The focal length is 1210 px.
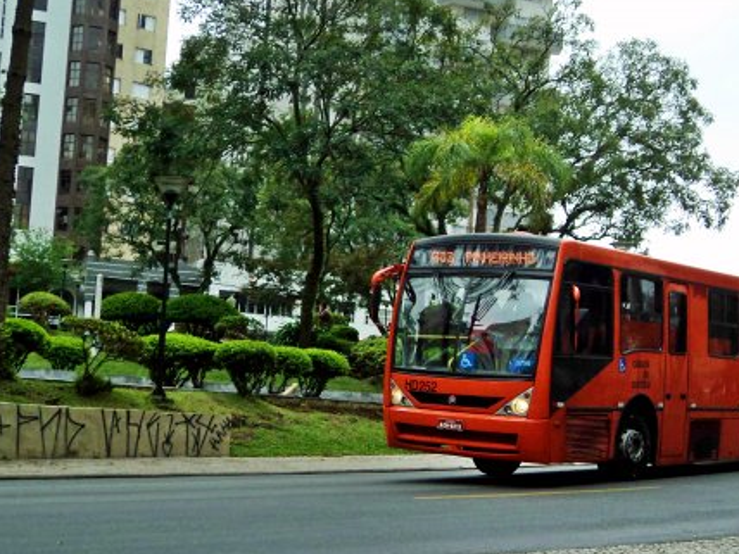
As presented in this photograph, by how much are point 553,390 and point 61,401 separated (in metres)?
8.50

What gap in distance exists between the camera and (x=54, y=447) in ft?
58.4

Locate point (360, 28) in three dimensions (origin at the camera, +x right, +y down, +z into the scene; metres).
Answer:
(-0.25, -6.58, 31.77)

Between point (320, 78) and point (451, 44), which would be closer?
point (320, 78)

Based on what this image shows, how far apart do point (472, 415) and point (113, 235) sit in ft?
140

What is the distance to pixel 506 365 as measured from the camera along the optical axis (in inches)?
614

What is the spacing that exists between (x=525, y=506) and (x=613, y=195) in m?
32.0

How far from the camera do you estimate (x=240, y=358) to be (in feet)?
77.1

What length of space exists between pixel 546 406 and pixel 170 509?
5611mm

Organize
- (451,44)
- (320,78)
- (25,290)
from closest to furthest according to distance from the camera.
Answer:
(320,78) < (451,44) < (25,290)

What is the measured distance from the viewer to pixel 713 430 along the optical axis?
774 inches

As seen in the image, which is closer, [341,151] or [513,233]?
[513,233]

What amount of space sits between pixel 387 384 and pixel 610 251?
12.2 feet

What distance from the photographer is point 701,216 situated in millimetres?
45605

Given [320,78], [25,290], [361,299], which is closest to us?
[320,78]

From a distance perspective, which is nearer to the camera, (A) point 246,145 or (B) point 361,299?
(A) point 246,145

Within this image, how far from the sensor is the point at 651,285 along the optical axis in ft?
58.5

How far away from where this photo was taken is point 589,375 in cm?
1620

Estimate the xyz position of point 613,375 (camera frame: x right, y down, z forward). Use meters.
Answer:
(3.37, 1.36, 16.68)

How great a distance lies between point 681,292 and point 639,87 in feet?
90.1

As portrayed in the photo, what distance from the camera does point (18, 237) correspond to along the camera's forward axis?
76.6m

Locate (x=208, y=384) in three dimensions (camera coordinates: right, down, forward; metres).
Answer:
(-3.74, 2.48, 27.93)

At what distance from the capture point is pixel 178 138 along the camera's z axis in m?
31.3
